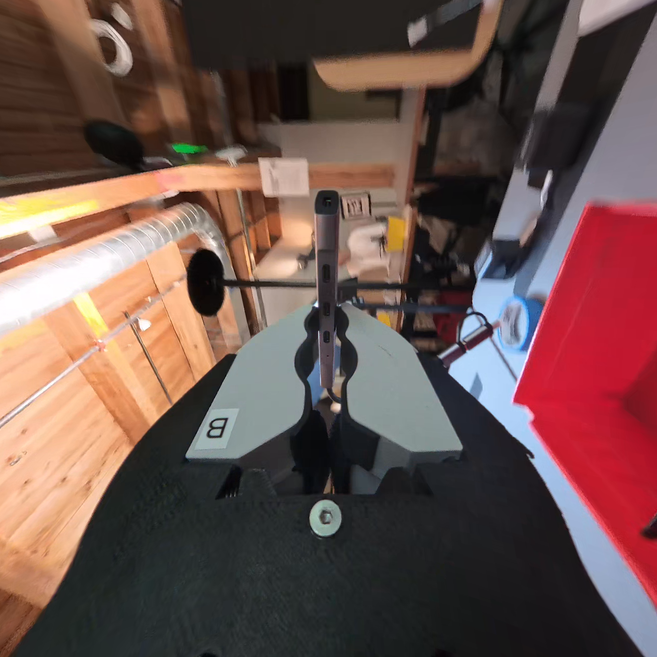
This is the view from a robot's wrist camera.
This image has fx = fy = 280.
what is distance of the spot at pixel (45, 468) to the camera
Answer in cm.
Around 222.6 cm
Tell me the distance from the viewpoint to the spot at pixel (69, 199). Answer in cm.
Around 178.6 cm
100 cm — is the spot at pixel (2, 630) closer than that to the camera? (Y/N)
N
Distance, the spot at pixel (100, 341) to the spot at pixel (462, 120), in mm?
Around 3840 mm
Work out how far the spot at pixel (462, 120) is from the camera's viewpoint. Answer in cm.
Around 278.5 cm
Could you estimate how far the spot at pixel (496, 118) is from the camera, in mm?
Around 2094 mm
